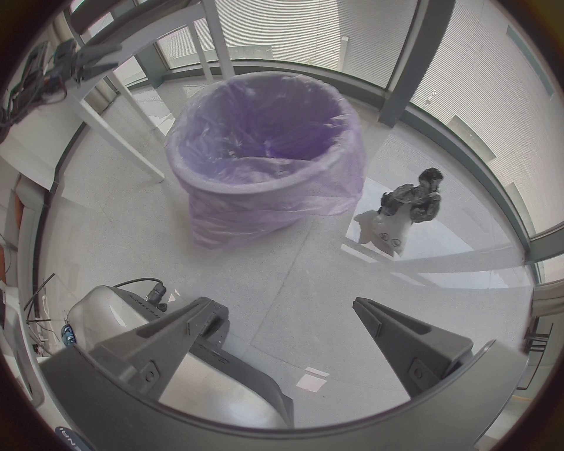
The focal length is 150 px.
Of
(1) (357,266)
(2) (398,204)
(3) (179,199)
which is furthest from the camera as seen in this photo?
(3) (179,199)

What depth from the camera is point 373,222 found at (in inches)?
12.83

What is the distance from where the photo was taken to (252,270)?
333 mm

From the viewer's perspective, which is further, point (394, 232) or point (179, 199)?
point (179, 199)

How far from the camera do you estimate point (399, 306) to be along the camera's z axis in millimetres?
288

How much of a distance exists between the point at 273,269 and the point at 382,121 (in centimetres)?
63.3

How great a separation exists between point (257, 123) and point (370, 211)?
330 mm

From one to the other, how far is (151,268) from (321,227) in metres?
0.48

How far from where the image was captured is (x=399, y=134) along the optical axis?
1.383 feet

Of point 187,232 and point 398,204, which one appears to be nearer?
point 398,204

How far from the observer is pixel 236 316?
0.31 m

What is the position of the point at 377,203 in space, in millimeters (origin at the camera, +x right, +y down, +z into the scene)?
(255, -59, 361)

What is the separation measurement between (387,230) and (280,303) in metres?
0.29

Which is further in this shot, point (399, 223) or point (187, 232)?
point (187, 232)

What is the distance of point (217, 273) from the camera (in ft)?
1.09

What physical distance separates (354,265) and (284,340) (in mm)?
232

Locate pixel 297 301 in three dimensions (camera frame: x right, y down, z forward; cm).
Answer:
(3.4, 16.5, 31.0)

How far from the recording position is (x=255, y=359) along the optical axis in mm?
280

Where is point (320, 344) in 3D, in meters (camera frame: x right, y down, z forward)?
(0.086, 0.263, 0.281)

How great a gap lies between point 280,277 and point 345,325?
0.18 m

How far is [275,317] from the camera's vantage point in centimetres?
30.3

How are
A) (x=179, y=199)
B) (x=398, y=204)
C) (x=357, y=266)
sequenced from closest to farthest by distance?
1. (x=398, y=204)
2. (x=357, y=266)
3. (x=179, y=199)

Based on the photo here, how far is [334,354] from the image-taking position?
27.1cm
